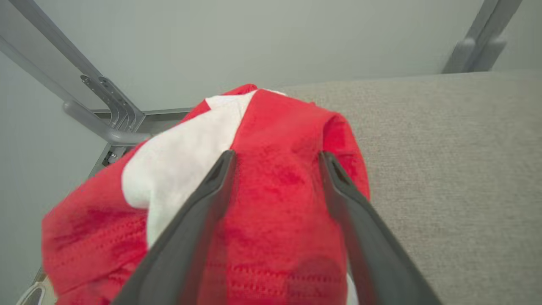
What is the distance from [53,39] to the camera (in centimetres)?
51.3

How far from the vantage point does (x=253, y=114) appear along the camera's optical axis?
5.21 inches

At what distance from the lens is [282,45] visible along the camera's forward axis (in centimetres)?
48.7

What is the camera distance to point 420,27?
0.42 meters

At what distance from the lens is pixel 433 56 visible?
18.20 inches

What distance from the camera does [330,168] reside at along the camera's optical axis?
9.6cm

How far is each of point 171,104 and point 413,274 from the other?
755mm

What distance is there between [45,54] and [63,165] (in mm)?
301

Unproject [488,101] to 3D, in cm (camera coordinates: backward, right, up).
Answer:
(-18.8, 20.8, 4.2)

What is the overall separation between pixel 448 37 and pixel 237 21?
1.505 ft

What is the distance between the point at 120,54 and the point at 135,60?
4.0 cm

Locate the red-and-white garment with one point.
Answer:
(288, 126)

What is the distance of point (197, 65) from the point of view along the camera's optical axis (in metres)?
0.56

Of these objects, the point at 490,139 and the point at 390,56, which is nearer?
the point at 490,139

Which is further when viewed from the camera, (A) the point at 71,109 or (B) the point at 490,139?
(A) the point at 71,109

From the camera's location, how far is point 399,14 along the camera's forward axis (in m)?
0.41

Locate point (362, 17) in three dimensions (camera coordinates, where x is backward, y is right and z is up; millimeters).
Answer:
(-419, 190, 266)
